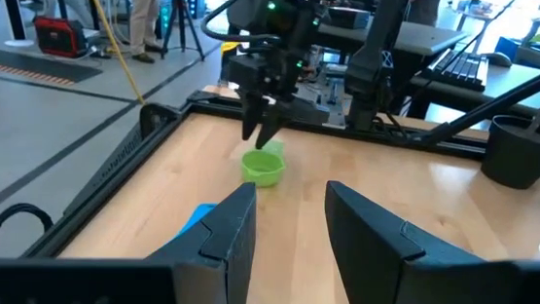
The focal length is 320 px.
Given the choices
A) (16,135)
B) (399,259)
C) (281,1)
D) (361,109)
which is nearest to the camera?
(399,259)

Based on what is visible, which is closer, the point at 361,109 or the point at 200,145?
the point at 200,145

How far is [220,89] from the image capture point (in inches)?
31.02

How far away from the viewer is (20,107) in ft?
7.682

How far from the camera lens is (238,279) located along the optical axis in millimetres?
75

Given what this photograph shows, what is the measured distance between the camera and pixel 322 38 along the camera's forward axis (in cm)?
99.6

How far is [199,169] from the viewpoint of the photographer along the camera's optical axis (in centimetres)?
50.3

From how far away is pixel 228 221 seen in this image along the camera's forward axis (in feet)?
0.247

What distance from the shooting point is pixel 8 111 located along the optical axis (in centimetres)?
227.3

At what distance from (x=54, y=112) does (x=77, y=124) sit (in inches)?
11.48

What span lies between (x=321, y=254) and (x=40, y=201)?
5.509 feet

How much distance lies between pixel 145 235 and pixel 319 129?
40.9 cm

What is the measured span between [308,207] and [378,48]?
0.330 meters

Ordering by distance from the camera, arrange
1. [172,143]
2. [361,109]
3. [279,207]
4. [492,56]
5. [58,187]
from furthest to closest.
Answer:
[58,187]
[492,56]
[361,109]
[172,143]
[279,207]

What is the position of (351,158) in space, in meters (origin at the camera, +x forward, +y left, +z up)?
(0.592, -0.152, -0.012)

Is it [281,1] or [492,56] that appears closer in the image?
[281,1]

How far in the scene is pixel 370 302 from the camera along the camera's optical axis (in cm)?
7.3

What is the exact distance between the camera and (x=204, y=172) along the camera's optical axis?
497 millimetres

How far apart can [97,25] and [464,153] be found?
4263 mm

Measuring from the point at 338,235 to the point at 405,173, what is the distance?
1.720 feet

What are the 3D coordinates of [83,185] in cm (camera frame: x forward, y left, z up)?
(168.7, 102.1, -18.3)

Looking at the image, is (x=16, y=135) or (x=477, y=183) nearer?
(x=477, y=183)

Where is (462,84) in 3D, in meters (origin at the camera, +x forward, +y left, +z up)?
(0.833, -0.507, 0.178)
